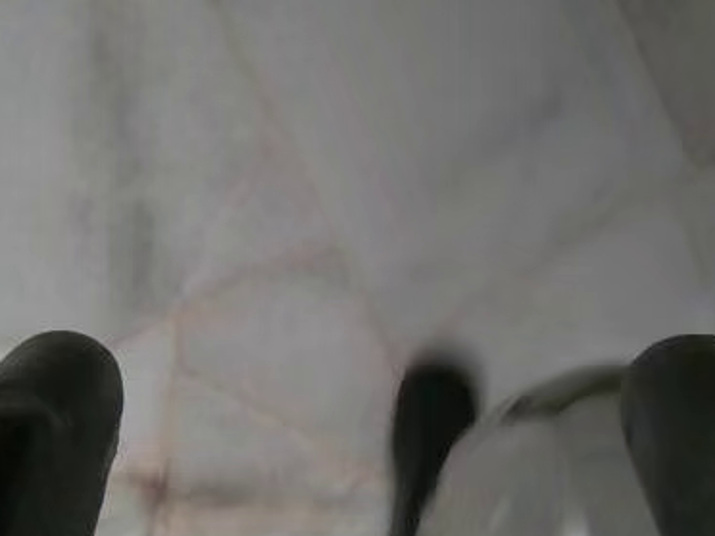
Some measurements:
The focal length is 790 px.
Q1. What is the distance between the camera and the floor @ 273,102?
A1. 0.624 metres

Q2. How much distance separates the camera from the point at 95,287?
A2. 0.613 metres

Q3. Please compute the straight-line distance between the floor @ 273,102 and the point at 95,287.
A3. 0.200 metres

